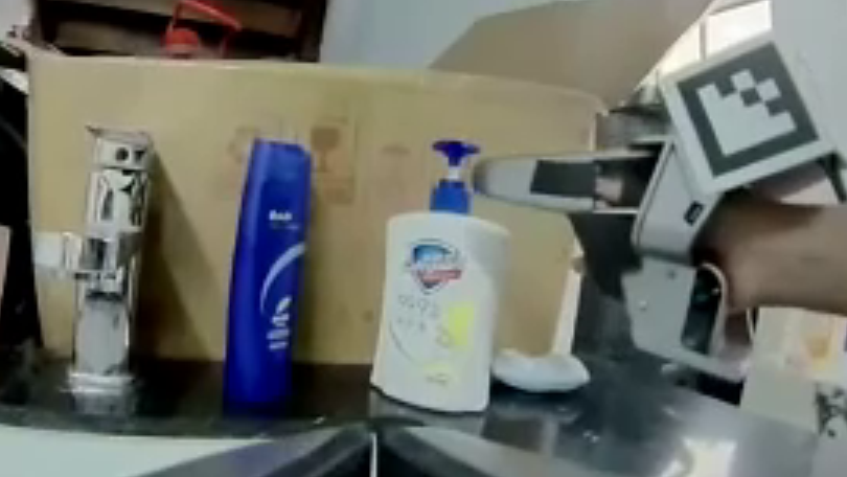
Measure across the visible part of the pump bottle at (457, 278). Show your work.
Actual size ≈ 8.3 cm
Edges: (387, 268), (499, 284)
Size in the image = √((499 − 387)² + (284 − 268)²) = 113 px
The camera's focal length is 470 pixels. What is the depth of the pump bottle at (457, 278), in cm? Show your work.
Depth = focal length × actual size / size in the image = 470 × 8.3 / 113 = 34.5 cm
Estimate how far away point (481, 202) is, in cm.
43.0
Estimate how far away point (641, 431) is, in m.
0.30
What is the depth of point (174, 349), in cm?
37.4
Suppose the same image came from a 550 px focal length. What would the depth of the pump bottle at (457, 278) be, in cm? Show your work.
Depth = focal length × actual size / size in the image = 550 × 8.3 / 113 = 40.4 cm
